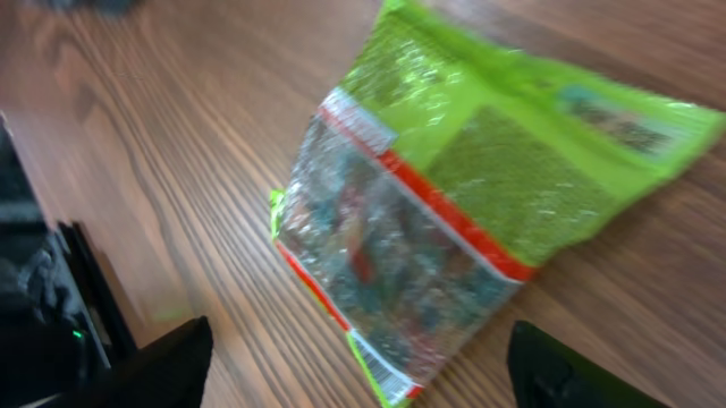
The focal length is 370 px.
| wrist frame vert delta from the gripper axis to the packet at [480, 151] | Up by 3 centimeters |
| forward distance from fingertips along the gripper's pointing direction to the packet at [480, 151] | 7 centimeters |
| the packet at [480, 151] horizontal side vs hand | Right |
